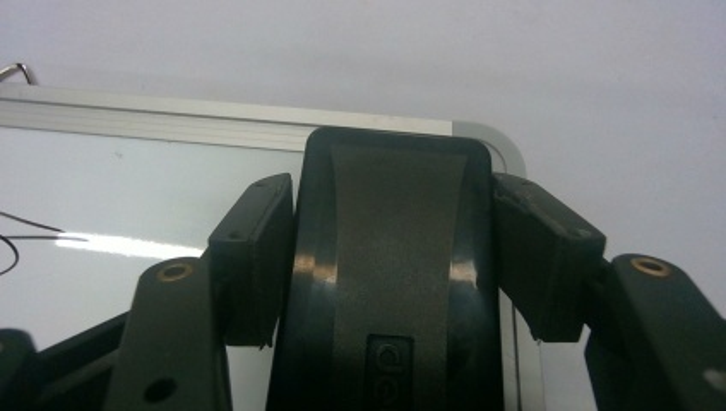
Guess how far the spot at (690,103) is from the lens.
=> approximately 6.2 inches
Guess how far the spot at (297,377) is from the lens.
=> approximately 2.9 inches
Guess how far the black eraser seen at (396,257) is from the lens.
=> approximately 3.2 inches
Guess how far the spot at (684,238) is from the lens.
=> approximately 5.3 inches
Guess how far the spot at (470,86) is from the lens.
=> approximately 6.2 inches
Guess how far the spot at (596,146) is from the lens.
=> approximately 5.9 inches
